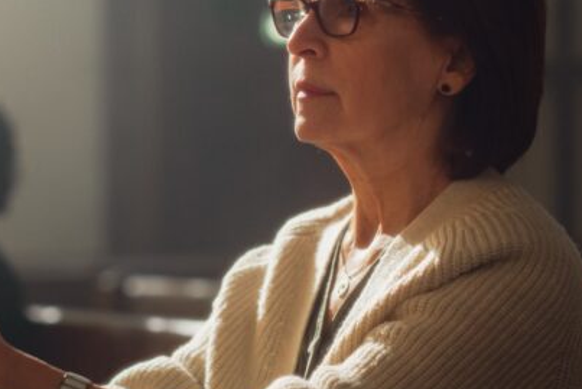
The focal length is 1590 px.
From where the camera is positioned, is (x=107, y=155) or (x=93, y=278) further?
(x=107, y=155)

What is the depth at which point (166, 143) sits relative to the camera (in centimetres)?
842

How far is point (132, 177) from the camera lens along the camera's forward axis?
28.1 ft

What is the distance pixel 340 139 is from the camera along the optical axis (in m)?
1.89

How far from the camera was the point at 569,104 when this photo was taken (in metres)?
9.81

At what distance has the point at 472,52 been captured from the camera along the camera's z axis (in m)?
1.88

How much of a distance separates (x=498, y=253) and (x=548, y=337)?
0.10 m

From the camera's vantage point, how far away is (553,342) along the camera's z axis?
5.38 ft

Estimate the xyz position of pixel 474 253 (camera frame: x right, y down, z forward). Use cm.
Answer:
(19, 6, 164)

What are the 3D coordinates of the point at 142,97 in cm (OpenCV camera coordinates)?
(-79, -52, 847)

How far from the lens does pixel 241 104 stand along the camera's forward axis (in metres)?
8.60

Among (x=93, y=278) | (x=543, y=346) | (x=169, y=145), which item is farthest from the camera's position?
(x=169, y=145)

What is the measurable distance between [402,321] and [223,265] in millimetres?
5256

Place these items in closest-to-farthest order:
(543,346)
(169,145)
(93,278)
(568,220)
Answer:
1. (543,346)
2. (93,278)
3. (169,145)
4. (568,220)

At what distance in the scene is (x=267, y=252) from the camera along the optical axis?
6.96 ft

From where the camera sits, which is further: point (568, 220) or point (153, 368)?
point (568, 220)

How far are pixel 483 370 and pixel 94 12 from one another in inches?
300

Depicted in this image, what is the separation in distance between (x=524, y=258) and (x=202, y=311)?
282 cm

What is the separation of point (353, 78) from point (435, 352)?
16.4 inches

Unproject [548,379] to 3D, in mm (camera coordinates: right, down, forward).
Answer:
(258, 186, 1633)

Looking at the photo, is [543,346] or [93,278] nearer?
[543,346]

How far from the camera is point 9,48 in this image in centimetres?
885

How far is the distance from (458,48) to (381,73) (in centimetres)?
10
